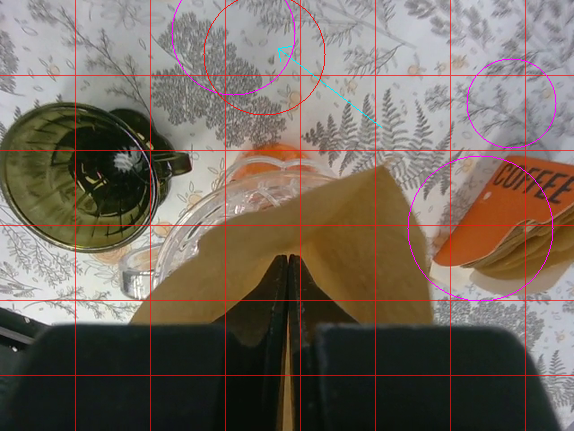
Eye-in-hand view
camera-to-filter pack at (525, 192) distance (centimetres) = 28.6
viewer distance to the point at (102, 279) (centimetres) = 35.3
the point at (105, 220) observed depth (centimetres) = 28.0
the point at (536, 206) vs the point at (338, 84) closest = point at (536, 206)
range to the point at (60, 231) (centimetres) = 25.9
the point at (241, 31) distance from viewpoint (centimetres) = 29.3
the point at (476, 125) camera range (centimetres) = 33.5
